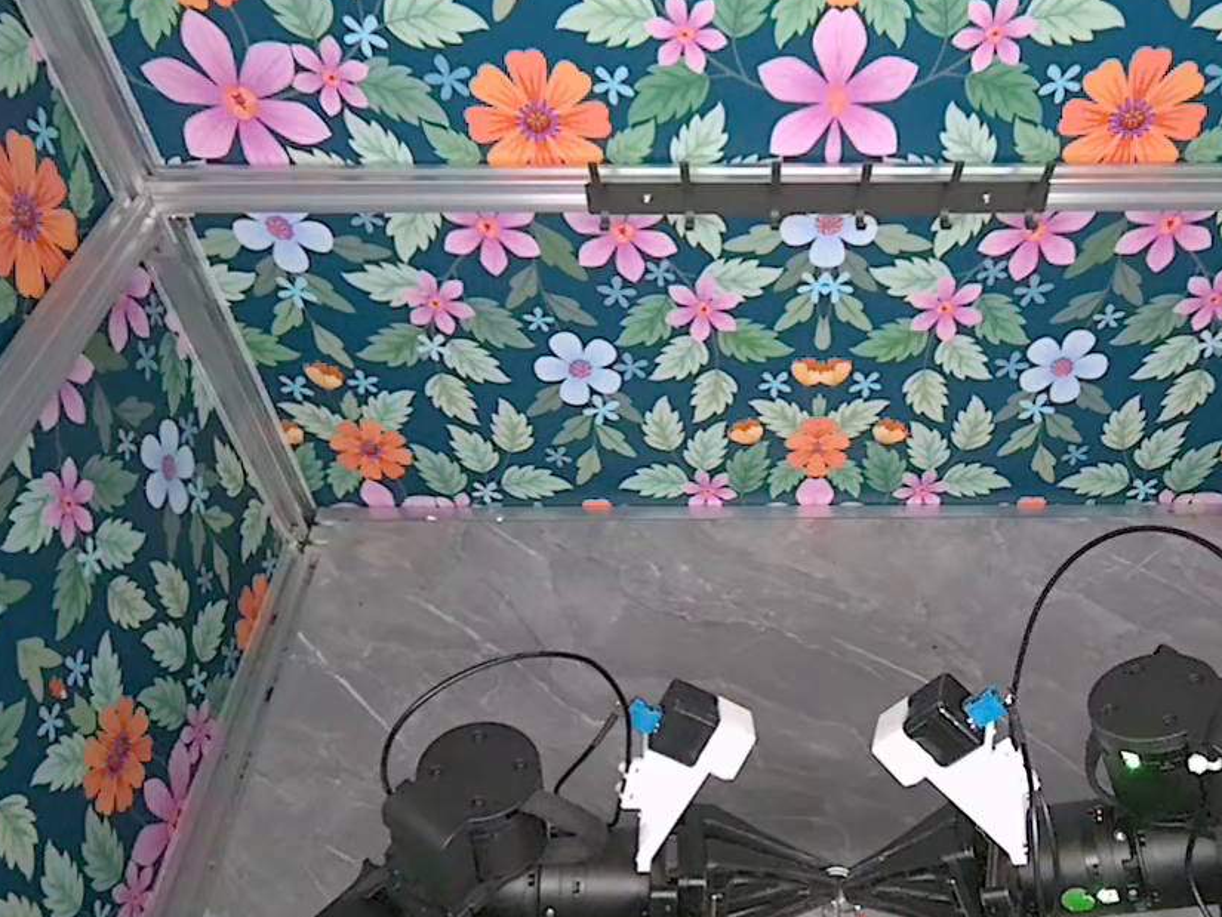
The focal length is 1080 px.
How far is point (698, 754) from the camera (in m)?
0.54
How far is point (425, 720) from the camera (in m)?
1.06
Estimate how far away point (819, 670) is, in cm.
110.8
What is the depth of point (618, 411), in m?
1.16
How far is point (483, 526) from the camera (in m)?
1.23
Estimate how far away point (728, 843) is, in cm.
56.4
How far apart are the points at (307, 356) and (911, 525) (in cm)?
66.5
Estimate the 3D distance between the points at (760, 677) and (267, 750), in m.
0.48
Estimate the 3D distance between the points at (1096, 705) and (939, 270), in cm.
66.7
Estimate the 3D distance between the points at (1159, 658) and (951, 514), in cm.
77.1
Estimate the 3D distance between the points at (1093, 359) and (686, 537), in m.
0.47
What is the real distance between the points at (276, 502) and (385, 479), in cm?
12.5
